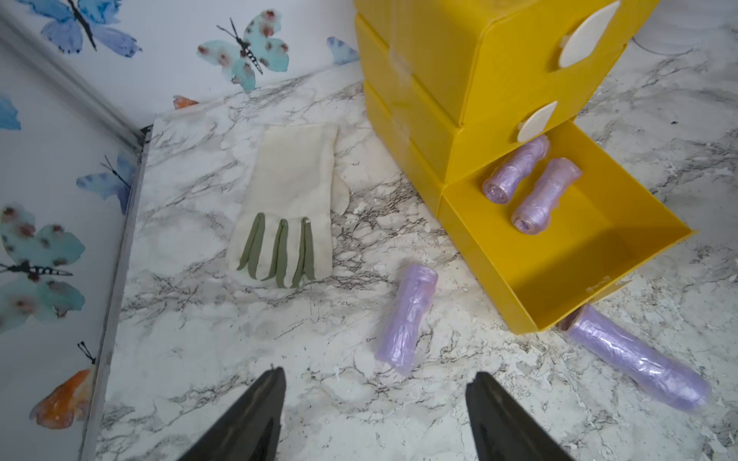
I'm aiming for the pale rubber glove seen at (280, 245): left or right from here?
Going by the photo, left.
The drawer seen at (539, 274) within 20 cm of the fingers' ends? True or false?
false
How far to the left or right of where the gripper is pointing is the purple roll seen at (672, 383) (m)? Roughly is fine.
It's 0.27 m to the right.
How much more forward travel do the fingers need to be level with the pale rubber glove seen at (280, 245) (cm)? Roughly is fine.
Looks like 24 cm.
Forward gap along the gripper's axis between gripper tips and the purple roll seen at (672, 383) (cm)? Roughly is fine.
About 9 cm.
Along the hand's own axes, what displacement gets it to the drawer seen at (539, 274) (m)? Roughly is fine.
In the gripper frame, the offset from the fingertips to the drawer seen at (539, 274) is 0.19 m to the right, 0.09 m down and 0.19 m forward.
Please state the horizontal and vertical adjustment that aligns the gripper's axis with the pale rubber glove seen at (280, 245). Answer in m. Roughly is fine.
The gripper should go 0.12 m to the left and 0.08 m down.
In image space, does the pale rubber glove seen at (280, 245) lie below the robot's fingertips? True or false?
False.
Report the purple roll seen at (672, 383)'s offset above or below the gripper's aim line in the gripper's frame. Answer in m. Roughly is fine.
For the arm to point straight at the purple roll seen at (672, 383), its up/down shift in the gripper's own frame is 0.12 m down.
